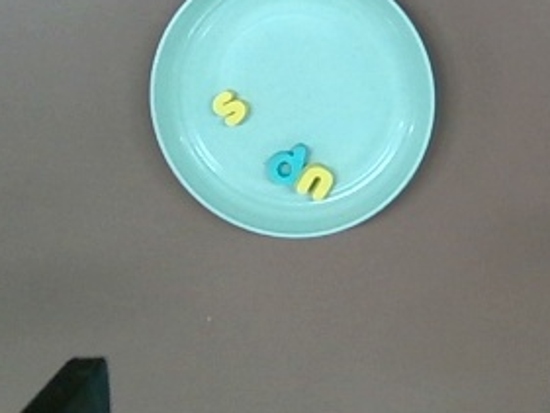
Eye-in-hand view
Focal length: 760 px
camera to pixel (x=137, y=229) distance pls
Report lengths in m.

Roughly 0.603 m from the viewpoint.

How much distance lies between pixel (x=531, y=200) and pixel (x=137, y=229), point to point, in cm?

Somewhere around 29.7 cm.

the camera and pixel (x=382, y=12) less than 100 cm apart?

yes

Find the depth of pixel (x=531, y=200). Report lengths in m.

It's roughly 0.545 m from the lens.

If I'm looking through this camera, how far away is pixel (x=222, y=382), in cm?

Around 63.3 cm.

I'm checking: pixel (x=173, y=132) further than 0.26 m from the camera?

yes

